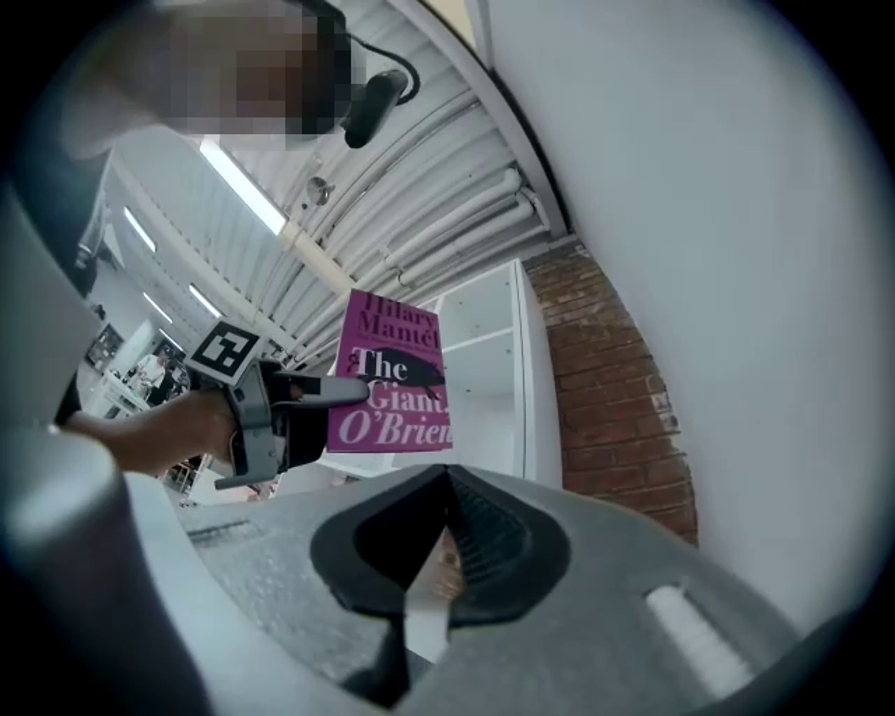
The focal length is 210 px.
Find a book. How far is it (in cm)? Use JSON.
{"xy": [395, 392], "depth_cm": 27.0}
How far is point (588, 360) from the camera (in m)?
0.625
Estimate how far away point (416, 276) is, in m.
1.453
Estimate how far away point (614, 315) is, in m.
0.652
